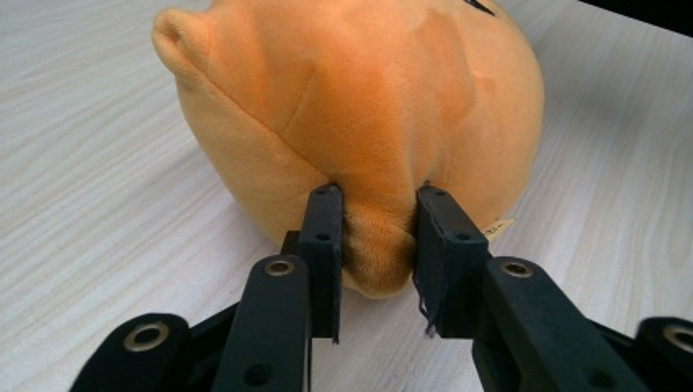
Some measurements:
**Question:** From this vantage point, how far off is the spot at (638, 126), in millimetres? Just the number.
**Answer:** 245

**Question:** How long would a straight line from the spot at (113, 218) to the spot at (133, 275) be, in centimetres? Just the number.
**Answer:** 3.5

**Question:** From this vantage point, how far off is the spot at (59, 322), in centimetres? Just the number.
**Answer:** 13.8

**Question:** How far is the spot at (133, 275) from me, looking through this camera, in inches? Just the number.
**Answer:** 6.0

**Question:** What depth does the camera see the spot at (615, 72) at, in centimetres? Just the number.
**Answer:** 28.6

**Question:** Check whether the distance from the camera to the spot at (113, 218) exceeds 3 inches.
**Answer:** Yep.

